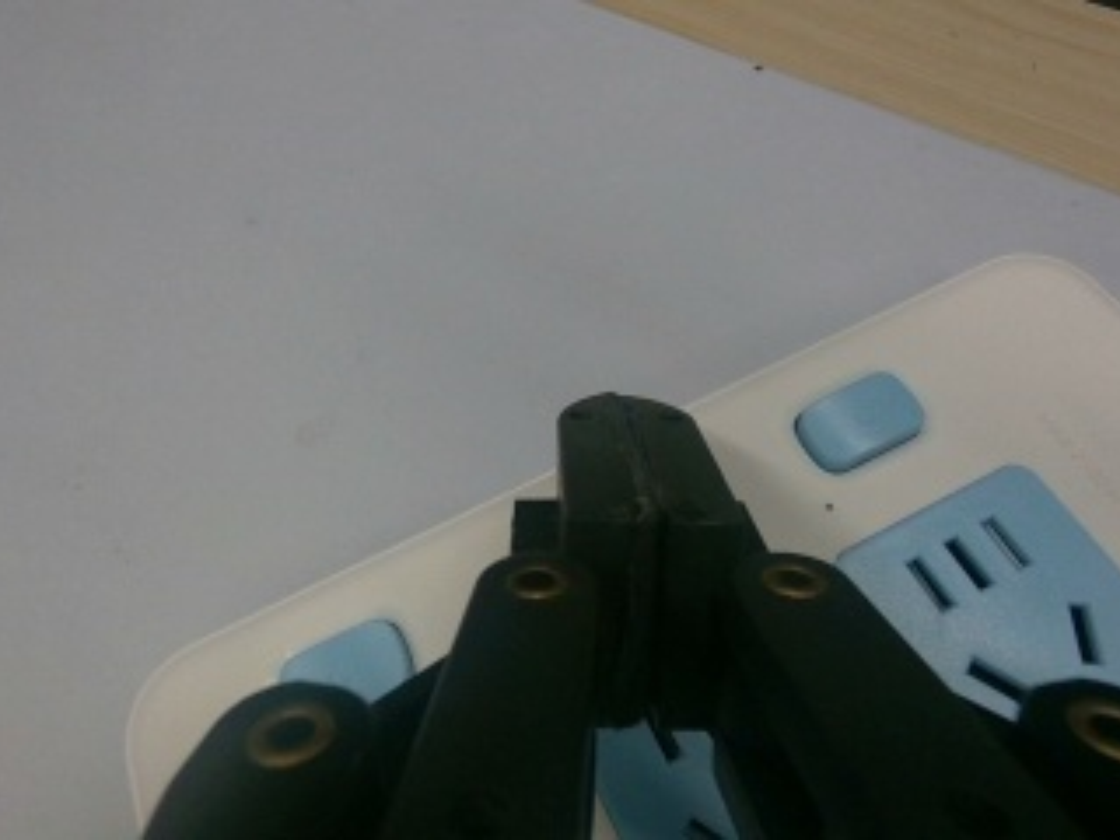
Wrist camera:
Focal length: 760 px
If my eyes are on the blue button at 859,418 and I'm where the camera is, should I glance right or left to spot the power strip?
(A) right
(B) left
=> (A)
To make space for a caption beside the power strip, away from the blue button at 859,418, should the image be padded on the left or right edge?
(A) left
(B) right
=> (B)
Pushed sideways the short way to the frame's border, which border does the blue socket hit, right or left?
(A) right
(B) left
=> (A)
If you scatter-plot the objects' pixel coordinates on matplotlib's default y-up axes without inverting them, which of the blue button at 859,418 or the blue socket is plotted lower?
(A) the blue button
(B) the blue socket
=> (A)
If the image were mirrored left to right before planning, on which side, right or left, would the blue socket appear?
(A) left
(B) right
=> (A)
